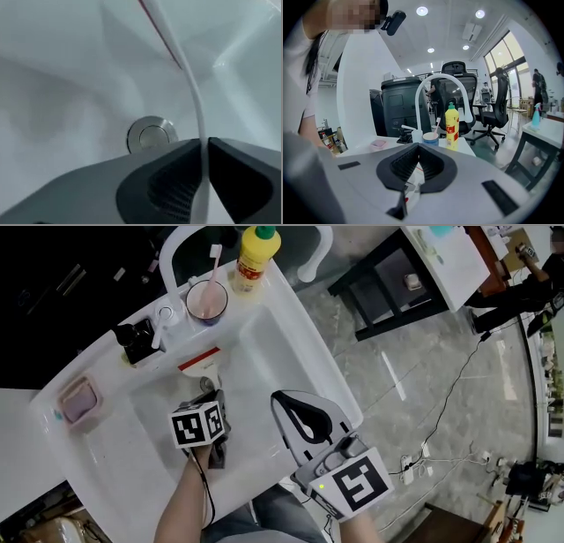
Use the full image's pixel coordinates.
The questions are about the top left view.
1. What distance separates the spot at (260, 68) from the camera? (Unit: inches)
That's 6.6 in.
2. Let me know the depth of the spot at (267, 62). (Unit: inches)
The camera is 6.1 in from the spot at (267, 62).
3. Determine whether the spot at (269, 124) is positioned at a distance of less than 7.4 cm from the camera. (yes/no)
No
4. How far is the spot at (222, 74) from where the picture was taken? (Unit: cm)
I'd say 21.2 cm.
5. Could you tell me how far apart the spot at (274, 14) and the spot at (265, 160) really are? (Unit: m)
0.218 m
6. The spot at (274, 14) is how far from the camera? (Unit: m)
Its depth is about 0.118 m.
